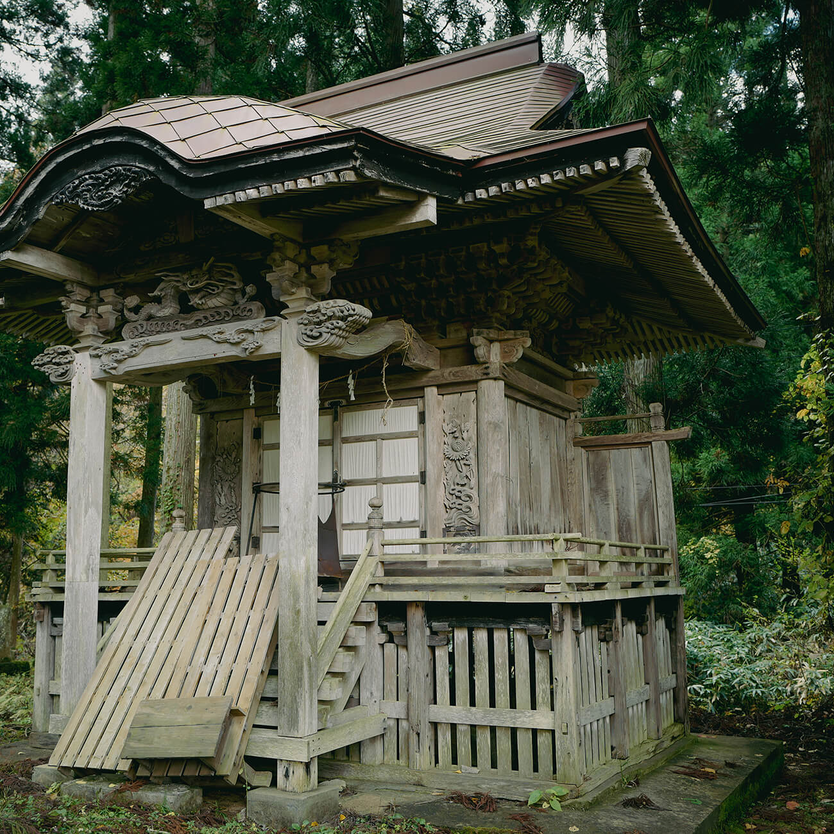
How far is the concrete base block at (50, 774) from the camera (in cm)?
600.4
